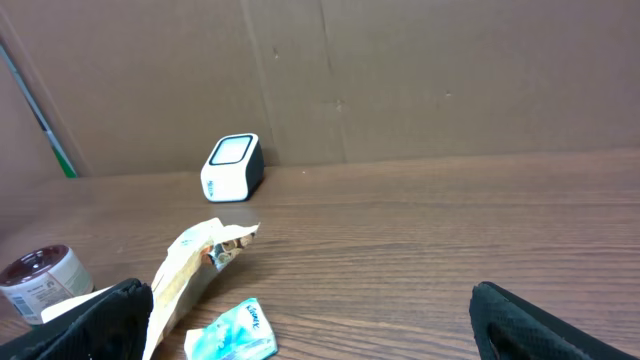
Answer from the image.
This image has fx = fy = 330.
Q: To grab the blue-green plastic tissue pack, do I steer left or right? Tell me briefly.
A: With the gripper as reference, the blue-green plastic tissue pack sits to the left.
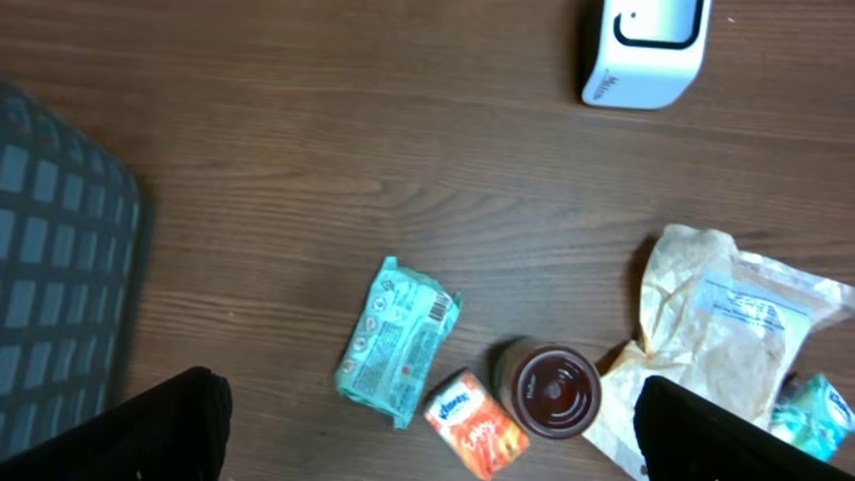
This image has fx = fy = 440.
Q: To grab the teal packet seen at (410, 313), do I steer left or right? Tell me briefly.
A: With the gripper as reference, the teal packet seen at (410, 313) sits to the left.
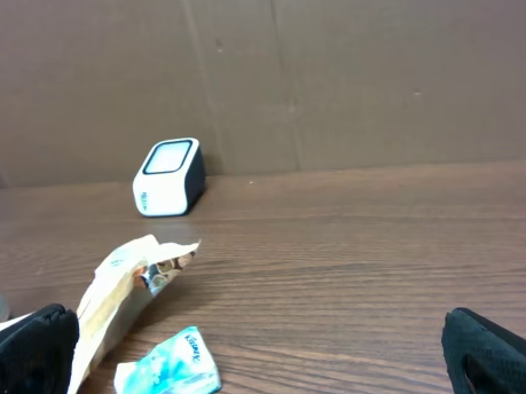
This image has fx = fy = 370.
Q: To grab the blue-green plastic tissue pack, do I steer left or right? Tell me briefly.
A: With the gripper as reference, the blue-green plastic tissue pack sits to the left.
